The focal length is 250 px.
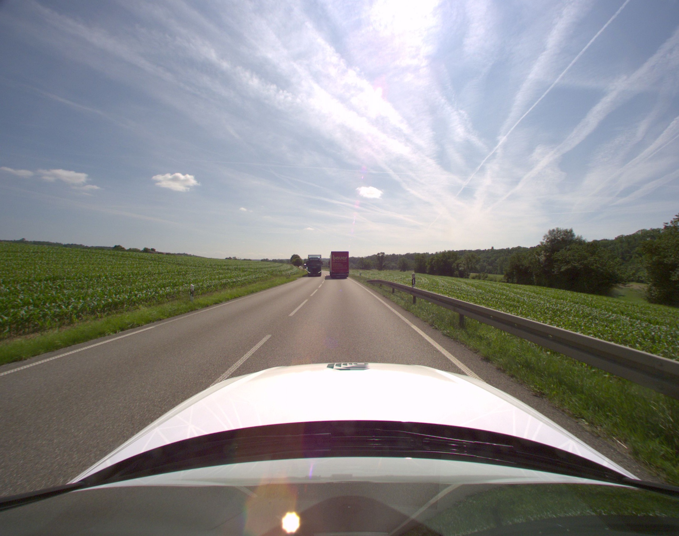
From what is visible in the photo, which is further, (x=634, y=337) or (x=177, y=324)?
(x=634, y=337)

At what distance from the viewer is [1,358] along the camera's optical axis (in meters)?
4.34

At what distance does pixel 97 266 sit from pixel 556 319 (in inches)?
1632

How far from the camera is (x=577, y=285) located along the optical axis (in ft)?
150

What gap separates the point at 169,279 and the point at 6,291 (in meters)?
9.94

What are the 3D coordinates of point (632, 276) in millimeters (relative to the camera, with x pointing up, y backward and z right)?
(-1453, -37738, 42859)

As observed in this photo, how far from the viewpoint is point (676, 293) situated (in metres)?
27.6

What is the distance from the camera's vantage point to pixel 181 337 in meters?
5.87

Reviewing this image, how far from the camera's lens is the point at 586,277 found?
43638 mm

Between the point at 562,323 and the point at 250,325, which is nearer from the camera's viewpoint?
the point at 250,325

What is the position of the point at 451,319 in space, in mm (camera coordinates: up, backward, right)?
(-1298, -6244, 2645)

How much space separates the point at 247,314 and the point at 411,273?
20.7 ft

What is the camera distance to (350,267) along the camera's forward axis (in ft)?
119

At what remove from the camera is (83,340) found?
5.62 metres

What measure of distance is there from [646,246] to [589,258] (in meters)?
13.6

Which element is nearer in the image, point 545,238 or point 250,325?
point 250,325

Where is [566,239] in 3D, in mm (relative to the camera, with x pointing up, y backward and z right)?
(5404, -50744, 44421)

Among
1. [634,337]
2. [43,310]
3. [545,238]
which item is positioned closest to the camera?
[43,310]

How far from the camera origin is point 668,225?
25591mm

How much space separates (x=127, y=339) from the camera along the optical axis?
575cm

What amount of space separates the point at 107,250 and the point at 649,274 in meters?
91.4

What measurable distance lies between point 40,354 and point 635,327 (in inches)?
838

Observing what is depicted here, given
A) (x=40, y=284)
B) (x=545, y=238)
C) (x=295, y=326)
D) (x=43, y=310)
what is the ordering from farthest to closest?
(x=545, y=238) → (x=40, y=284) → (x=43, y=310) → (x=295, y=326)
